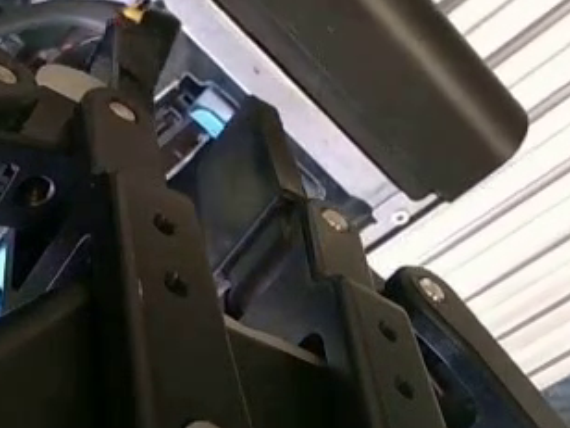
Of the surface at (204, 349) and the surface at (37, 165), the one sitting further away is the surface at (37, 165).
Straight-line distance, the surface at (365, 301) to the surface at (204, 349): 3.1 cm.
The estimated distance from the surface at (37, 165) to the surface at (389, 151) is 11.7 cm.
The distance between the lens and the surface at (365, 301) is 10.1 cm.
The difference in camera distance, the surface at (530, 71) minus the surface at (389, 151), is 18.2 cm.
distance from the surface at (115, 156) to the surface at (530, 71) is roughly 32.5 cm
